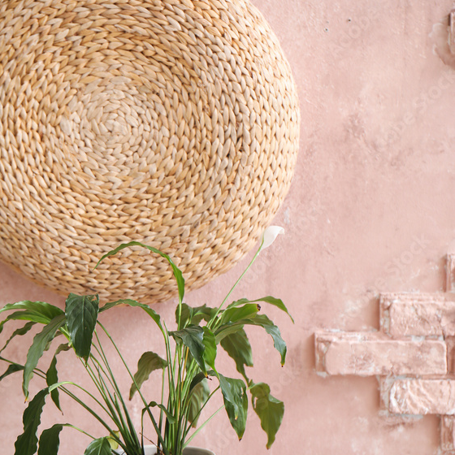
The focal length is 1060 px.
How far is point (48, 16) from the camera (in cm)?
185.4
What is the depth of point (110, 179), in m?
1.894
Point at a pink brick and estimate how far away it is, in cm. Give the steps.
Location: (377, 354)
Opposite edges: (315, 351), (445, 359)
Apparent size = √((445 - 315)² + (359 - 351)²) = 130 px
True size ≈ 24.0 cm
Depth = focal length × true size / apparent size = 1060 × 24.0 / 130 = 195.7 cm
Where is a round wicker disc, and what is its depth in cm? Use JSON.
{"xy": [120, 123], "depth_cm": 189.9}
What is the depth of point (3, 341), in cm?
201.7
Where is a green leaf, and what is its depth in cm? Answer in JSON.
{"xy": [28, 441], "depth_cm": 152.5}
